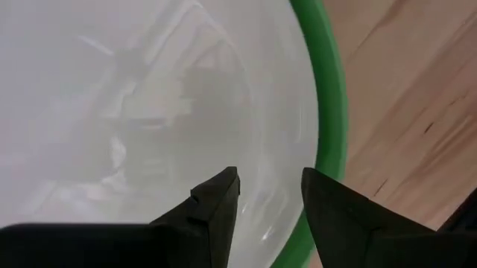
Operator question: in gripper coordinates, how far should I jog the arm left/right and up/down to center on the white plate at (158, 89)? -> 5.5 cm left, 3.5 cm up
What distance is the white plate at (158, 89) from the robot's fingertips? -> Approx. 7.4 cm
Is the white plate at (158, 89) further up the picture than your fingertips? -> Yes
